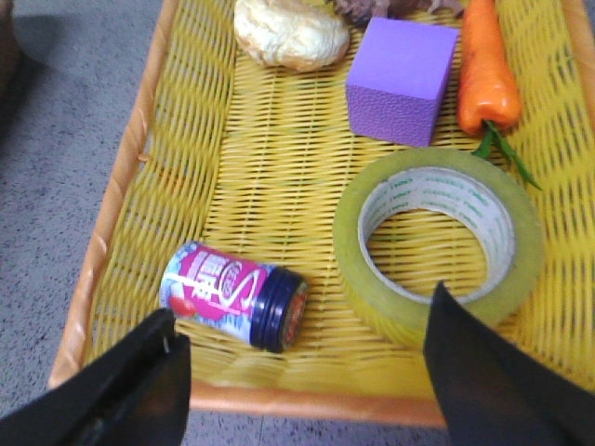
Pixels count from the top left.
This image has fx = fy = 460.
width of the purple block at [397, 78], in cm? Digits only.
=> 6
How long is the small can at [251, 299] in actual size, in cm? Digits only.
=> 8
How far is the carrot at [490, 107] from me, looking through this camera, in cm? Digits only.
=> 30
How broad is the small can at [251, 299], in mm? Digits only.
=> 41
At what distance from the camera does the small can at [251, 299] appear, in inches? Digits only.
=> 10
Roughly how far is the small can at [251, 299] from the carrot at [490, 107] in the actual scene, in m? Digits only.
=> 0.20
